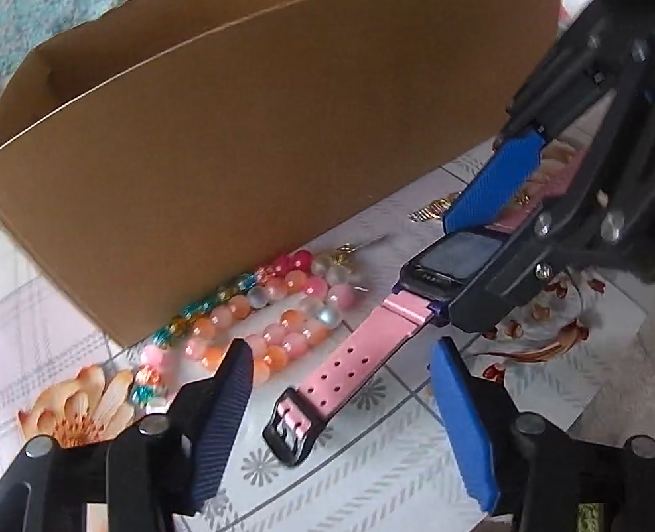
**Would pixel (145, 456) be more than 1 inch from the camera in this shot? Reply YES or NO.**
YES.

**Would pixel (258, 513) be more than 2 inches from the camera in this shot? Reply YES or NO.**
YES.

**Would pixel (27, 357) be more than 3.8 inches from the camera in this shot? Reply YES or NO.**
YES.

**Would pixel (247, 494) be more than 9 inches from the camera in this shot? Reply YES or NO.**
NO.

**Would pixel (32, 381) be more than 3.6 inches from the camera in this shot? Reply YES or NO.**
YES.

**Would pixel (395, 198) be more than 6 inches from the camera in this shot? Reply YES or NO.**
YES.

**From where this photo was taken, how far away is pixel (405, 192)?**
Roughly 8.7 inches.

